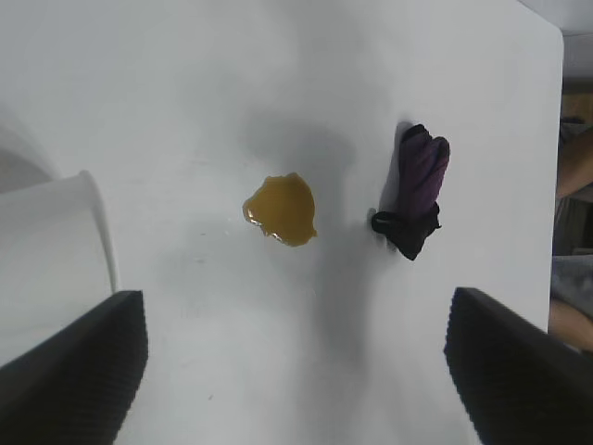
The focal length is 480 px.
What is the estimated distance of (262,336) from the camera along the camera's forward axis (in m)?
0.340

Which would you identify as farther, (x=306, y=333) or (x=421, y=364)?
(x=421, y=364)

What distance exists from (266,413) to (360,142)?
0.219m

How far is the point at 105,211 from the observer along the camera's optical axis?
263 millimetres

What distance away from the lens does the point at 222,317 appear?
1.041 ft

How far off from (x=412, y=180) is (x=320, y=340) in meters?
0.155

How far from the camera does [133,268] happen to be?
0.276m

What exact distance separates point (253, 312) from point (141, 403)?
0.089m

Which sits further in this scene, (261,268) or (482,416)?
(261,268)

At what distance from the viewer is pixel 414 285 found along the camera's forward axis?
45.4cm

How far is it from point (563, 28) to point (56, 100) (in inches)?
24.34

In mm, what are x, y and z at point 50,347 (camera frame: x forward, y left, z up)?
(91, 47, -26)

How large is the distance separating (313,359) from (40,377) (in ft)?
1.024

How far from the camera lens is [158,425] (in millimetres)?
293

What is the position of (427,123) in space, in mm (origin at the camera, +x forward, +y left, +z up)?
(447, -117, 80)

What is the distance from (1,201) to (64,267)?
44 millimetres

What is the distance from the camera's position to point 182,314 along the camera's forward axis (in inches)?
11.72

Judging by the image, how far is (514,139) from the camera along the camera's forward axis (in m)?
0.562

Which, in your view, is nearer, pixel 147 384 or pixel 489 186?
pixel 147 384

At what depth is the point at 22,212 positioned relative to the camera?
0.237m

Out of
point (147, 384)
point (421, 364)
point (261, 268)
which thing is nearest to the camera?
point (147, 384)

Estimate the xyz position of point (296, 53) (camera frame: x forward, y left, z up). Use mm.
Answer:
(340, 4, 111)

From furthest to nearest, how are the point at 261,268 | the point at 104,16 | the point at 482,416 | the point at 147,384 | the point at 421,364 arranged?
the point at 421,364
the point at 261,268
the point at 147,384
the point at 104,16
the point at 482,416
